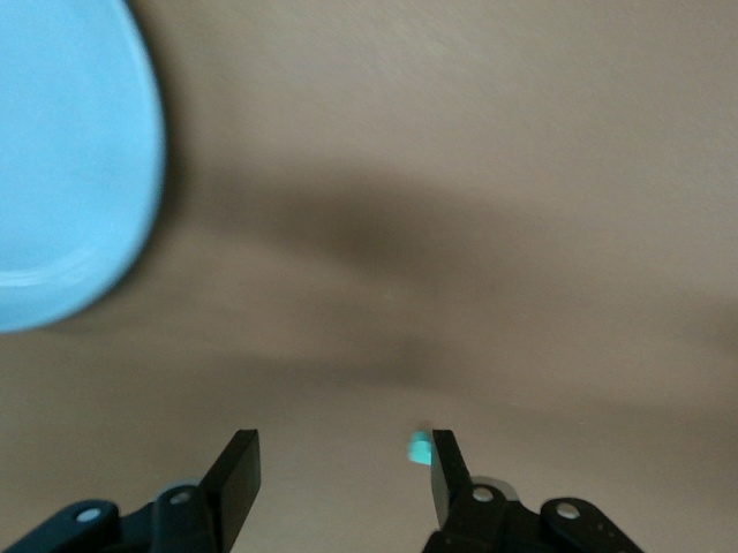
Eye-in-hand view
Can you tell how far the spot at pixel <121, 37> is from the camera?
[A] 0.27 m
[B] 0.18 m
[B]
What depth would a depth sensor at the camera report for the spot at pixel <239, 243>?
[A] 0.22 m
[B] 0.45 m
[A]
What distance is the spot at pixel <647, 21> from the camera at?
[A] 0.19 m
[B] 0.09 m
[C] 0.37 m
[A]
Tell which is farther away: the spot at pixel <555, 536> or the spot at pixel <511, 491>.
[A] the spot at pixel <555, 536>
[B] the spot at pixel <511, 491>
[B]
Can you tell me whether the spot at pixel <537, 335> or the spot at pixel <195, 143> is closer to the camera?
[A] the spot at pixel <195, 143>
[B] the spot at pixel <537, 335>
[A]
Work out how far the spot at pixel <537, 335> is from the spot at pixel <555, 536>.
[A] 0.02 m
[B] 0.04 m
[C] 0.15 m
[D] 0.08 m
[C]
